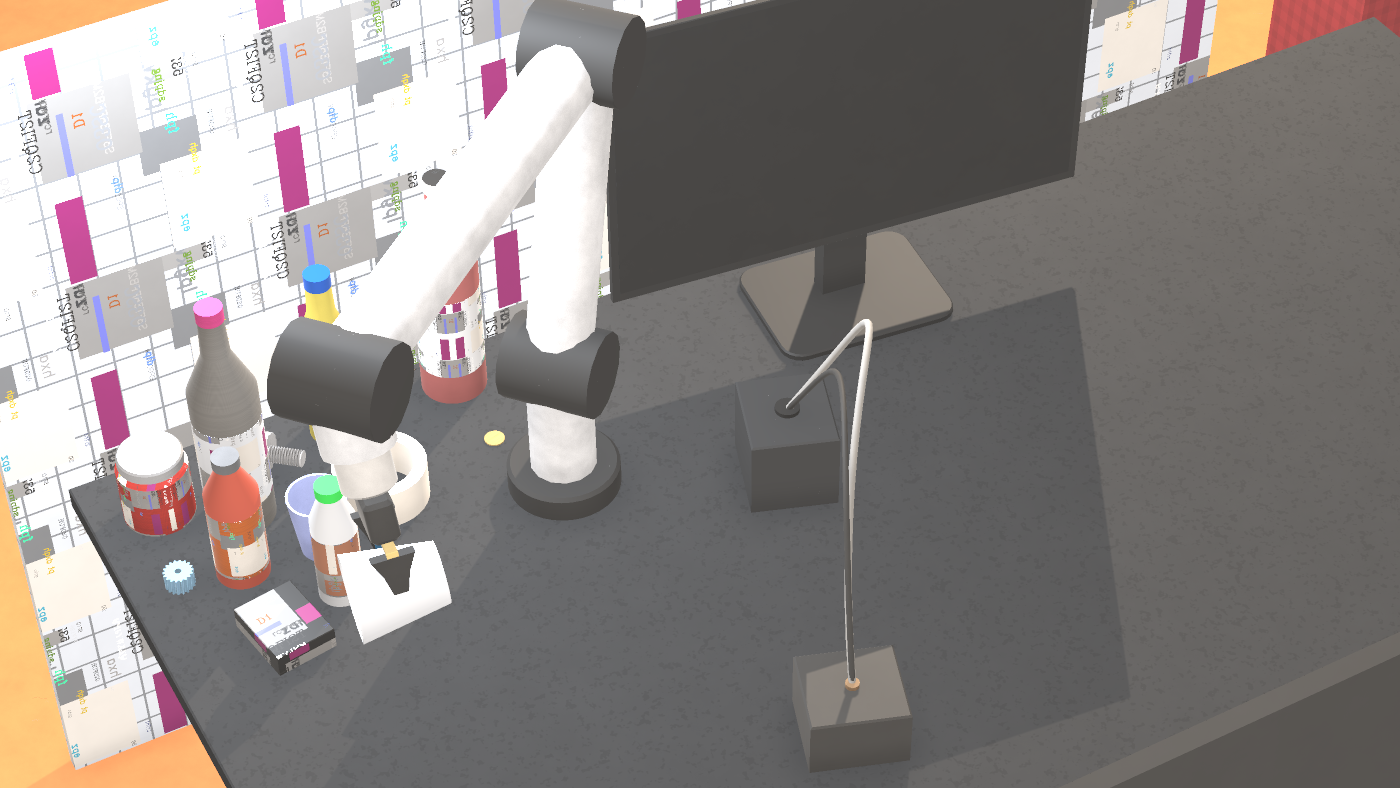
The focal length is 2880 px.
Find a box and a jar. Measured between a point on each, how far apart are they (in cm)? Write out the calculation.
Box: pixel (285, 627), depth ~ 300.8 cm
Jar: pixel (154, 483), depth ~ 308.7 cm
Offset across the image ~ 21.2 cm
Depth offset = 308.7 - 300.8 = 7.9 cm
Straight-line distance = sqrt(offset across the image**2 + depth offset**2) = sqrt(21.2**2 + 7.9**2) = 22.6 cm
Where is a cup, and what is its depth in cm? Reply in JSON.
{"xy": [379, 597], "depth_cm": 271.0}
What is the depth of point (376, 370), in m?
2.609
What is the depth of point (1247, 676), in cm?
298.3
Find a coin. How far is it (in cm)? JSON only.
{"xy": [494, 438], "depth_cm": 325.0}
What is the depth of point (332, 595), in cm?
305.5
